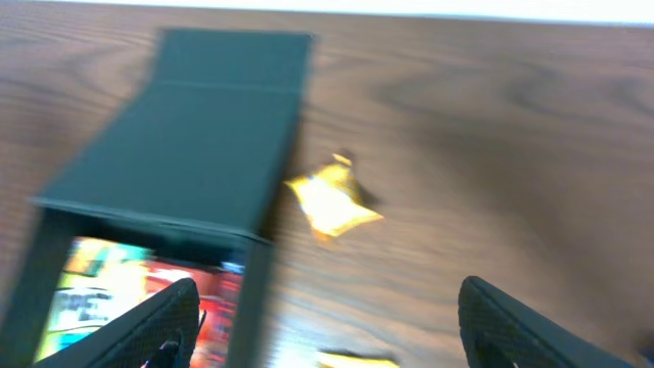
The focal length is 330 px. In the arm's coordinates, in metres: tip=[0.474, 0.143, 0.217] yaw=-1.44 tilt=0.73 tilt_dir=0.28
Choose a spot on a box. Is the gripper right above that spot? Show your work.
Box: pixel (167, 188)
Where the gripper would land: (356, 288)
Gap right in the image ≈ -0.156 m
Gap up in the image ≈ 0.081 m
Image right, in the arm's axes = (cos(yaw), sin(yaw)) = (cos(-1.44), sin(-1.44)) = (0.130, -0.991)
Image up, in the arm's axes = (-sin(yaw), cos(yaw)) = (0.991, 0.130)
Move = gap right * image right + gap up * image up = -0.156 * (0.130, -0.991) + 0.081 * (0.991, 0.130) = (0.060, 0.165) m
New position = tip + move = (0.474, 0.143) + (0.060, 0.165) = (0.534, 0.308) m
Distance to move = sqrt(0.060^2 + 0.165^2) = 0.176 m
Lined up (within 0.02 m)? 0.176 >= 0.02, so no
